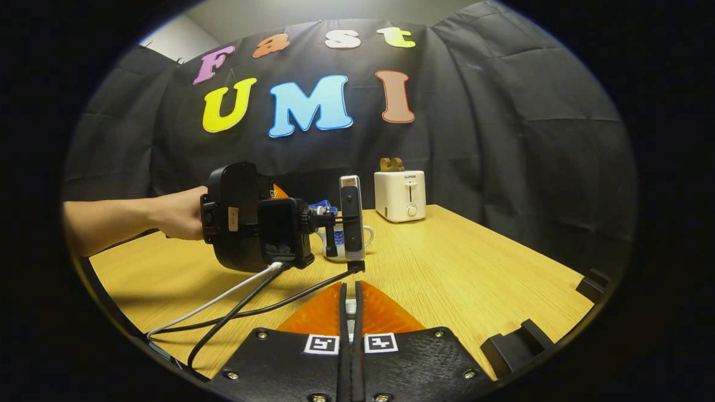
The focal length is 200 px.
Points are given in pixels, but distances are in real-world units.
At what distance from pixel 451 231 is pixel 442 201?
0.380 m

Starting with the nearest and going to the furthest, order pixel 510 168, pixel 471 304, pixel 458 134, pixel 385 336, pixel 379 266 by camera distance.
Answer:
1. pixel 385 336
2. pixel 471 304
3. pixel 379 266
4. pixel 510 168
5. pixel 458 134

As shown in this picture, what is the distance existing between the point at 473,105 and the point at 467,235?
635 mm

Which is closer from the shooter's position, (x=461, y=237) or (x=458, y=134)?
(x=461, y=237)

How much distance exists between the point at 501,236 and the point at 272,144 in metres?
0.853

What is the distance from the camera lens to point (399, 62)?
69.1 centimetres

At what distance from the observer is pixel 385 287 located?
9.62 inches

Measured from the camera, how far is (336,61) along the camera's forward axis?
2.196ft

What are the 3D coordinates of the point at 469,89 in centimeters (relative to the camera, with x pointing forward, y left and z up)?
(60.1, -50.3, 55.3)

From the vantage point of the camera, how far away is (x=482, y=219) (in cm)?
64.8

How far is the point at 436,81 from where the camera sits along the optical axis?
0.701 meters

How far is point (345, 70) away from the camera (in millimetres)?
681

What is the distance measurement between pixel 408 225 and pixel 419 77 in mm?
792

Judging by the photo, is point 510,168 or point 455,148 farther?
point 455,148

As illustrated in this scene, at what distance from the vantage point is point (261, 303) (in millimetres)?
204

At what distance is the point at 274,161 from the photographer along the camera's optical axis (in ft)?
2.355

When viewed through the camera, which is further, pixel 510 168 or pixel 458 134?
pixel 458 134

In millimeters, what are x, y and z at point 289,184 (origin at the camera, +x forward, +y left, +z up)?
(741, 274, 76)

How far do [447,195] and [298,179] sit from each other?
63.3 cm

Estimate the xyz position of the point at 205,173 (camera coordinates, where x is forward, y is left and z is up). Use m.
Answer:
(0.681, 0.709, 0.150)

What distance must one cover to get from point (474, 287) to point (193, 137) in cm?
116.8

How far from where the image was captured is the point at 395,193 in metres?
0.541

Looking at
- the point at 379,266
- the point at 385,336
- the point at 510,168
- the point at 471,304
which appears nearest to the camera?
the point at 385,336
